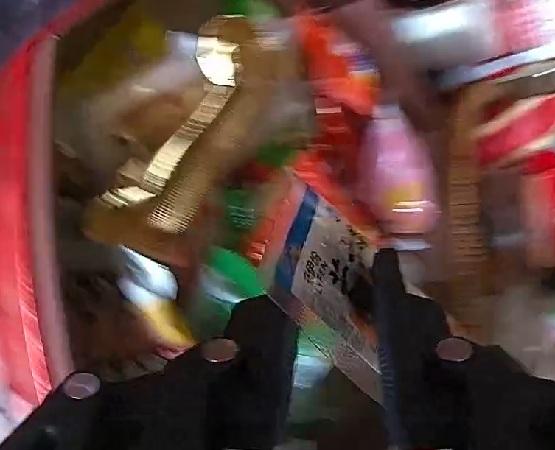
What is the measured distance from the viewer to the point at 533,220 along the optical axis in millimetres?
311

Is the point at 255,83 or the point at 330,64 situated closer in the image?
the point at 255,83

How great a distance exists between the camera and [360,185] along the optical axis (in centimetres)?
24.5

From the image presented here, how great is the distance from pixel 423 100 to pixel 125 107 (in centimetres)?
20.0

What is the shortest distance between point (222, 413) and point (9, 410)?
11.8 centimetres

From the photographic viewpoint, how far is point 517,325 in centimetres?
33.8

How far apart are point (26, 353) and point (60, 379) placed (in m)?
0.03

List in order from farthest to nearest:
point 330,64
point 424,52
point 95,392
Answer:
point 424,52 → point 330,64 → point 95,392

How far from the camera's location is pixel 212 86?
13.1cm

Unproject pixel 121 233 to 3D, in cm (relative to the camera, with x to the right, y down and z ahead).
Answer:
(-4.5, 0.3, 12.6)

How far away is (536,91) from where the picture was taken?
34.6 cm

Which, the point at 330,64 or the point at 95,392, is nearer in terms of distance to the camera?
the point at 95,392

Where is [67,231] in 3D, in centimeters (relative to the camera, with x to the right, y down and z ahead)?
(-6.2, 0.4, 12.4)

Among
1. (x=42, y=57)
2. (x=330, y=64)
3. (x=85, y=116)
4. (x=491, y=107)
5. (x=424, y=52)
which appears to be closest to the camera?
(x=42, y=57)

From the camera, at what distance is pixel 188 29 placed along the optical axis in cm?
18.6

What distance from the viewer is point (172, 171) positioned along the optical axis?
0.418 ft

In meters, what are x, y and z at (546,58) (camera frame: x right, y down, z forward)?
(0.236, -0.141, 0.329)

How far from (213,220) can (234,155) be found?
25mm

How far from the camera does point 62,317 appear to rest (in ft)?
0.33

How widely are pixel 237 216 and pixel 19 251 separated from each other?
7.9 cm

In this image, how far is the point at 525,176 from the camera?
315 mm

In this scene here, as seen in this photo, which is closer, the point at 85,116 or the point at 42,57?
the point at 42,57

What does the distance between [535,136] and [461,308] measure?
181mm
